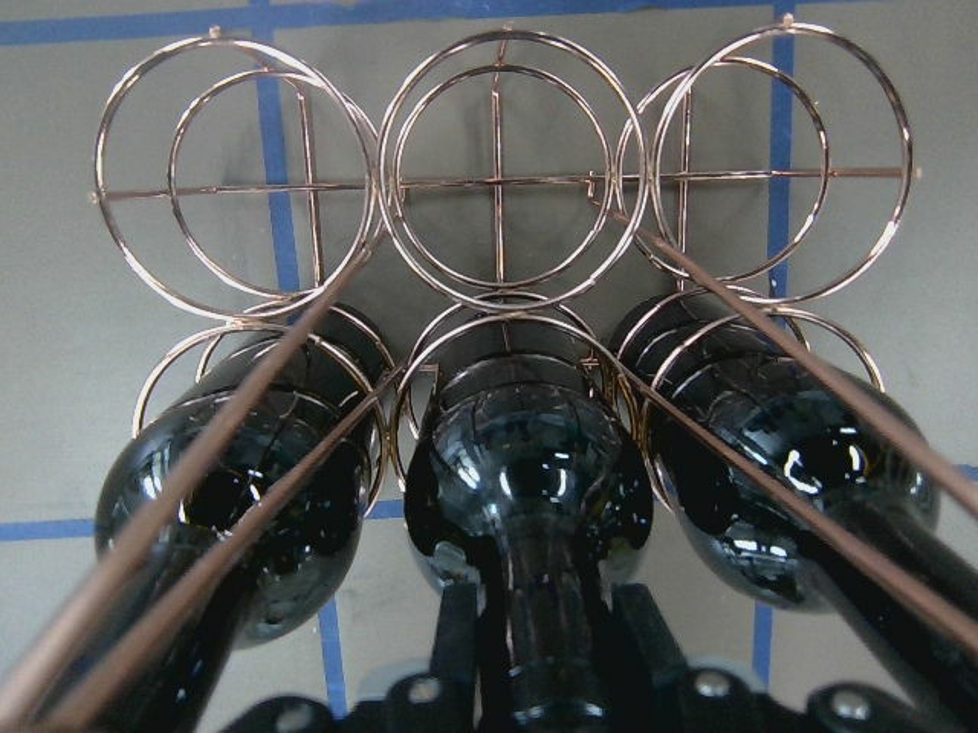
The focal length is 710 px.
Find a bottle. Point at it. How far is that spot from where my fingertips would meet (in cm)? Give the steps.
Where the fingertips would meet: pixel (544, 622), depth ≈ 16.0 cm
Bottle: pixel (527, 492), depth ≈ 17.6 cm
Forward = object depth - fingertip depth = 17.6 - 16.0 = 1.6 cm
Right of the fingertips ≈ -0.3 cm
Down from the fingertips ≈ -2.6 cm
Total distance = sqrt(forward^2 + right^2 + down^2) = sqrt(1.6^2 + (-0.3)^2 + (-2.6)^2) = 3.1 cm
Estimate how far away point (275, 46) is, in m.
0.319
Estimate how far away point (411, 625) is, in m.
0.387
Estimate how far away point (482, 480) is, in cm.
18.2
